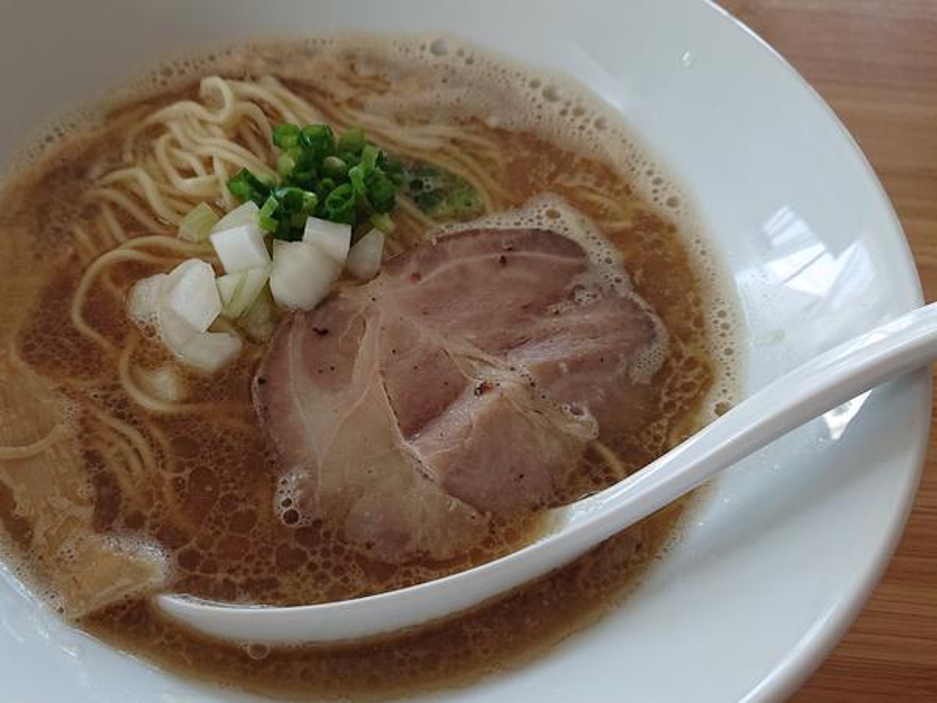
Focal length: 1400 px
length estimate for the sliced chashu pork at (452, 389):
80 mm
